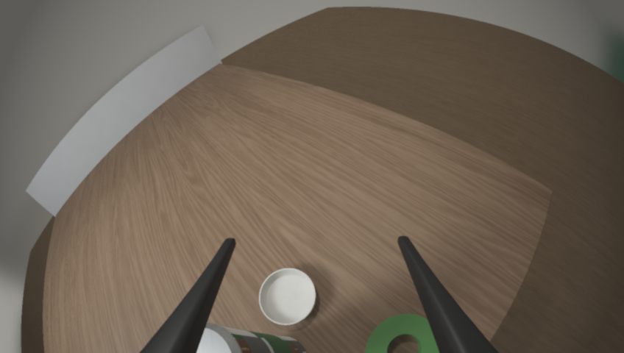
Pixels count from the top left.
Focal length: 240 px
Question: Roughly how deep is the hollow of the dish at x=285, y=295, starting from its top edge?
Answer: About 11 millimeters

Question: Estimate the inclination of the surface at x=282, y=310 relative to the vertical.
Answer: About 90°

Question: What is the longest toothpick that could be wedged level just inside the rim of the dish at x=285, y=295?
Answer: About 62 millimeters

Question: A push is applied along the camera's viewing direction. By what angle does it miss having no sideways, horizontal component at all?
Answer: About 43°

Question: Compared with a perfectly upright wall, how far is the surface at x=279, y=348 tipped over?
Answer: About 0°

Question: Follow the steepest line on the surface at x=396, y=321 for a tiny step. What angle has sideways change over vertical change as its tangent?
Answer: About 90°

